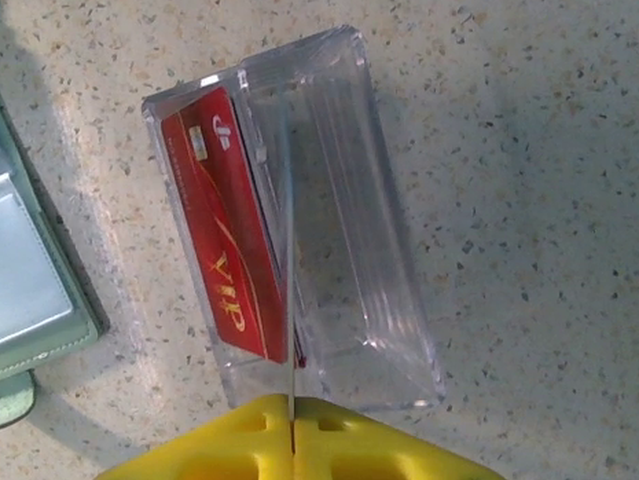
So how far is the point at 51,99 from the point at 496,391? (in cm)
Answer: Approx. 20.8 centimeters.
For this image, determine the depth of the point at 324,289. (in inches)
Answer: Approx. 8.2 inches.
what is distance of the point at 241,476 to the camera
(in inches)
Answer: Approx. 2.8 inches.
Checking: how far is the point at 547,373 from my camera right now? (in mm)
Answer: Approx. 209 millimeters.
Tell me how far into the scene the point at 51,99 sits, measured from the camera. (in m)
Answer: Approx. 0.204 meters.
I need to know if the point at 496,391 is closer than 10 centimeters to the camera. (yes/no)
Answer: No.
